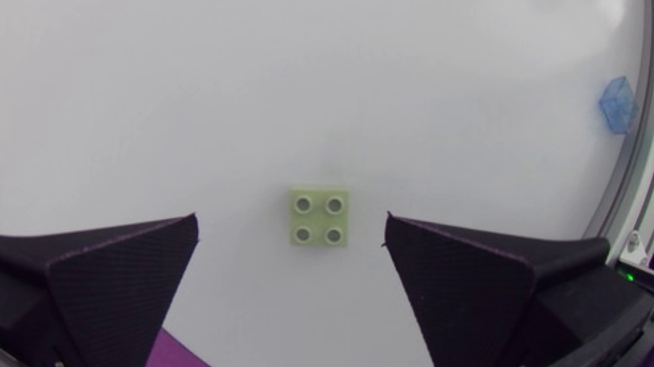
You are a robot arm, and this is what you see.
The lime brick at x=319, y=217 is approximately 3.0 cm in width.
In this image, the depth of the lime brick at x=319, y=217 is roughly 15.2 cm.
